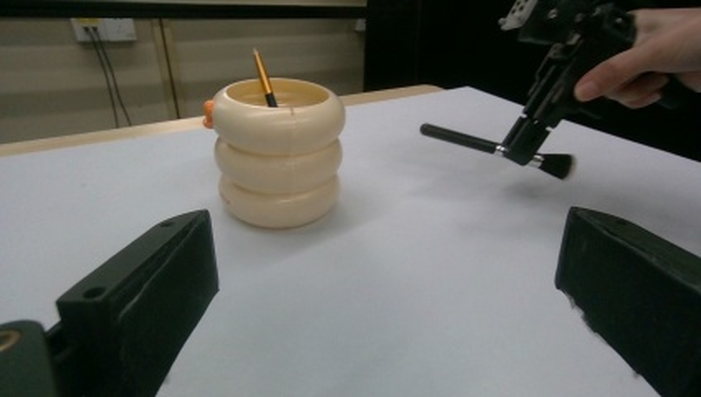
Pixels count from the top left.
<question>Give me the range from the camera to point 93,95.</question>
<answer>~48.9 in</answer>
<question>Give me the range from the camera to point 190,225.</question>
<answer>~3.2 in</answer>
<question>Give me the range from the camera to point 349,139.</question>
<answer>~18.0 in</answer>
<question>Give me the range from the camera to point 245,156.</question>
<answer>~10.1 in</answer>
